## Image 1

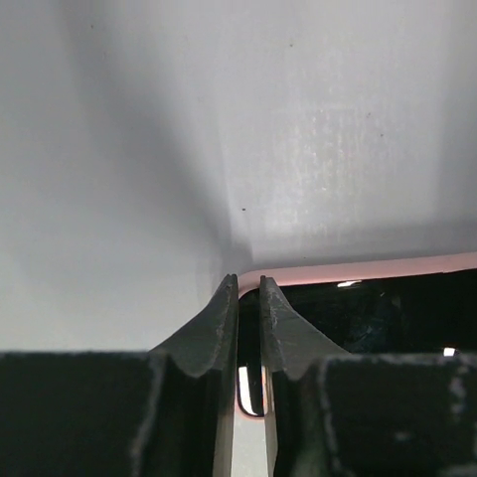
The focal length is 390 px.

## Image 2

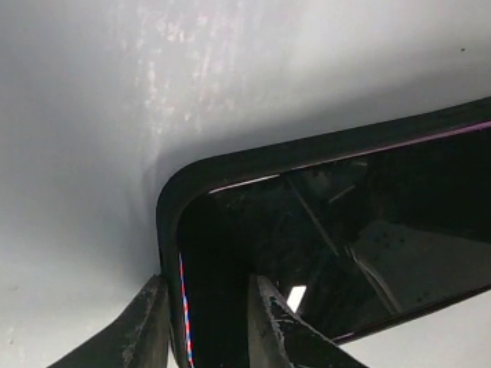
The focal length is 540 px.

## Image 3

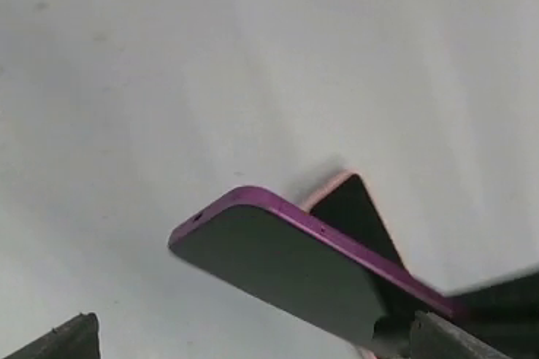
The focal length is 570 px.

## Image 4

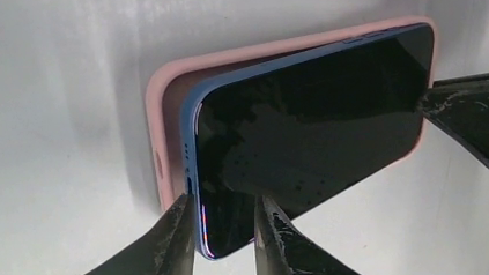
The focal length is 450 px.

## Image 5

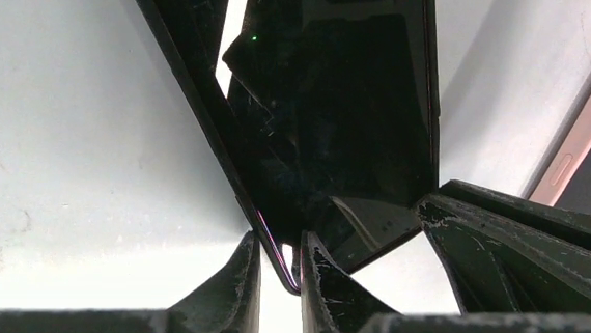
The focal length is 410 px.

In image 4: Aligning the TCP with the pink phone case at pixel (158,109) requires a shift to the left.
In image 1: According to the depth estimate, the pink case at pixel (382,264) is 16.0 cm from the camera.
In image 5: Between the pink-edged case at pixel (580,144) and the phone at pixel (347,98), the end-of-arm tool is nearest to the phone.
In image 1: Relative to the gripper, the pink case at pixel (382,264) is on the right.
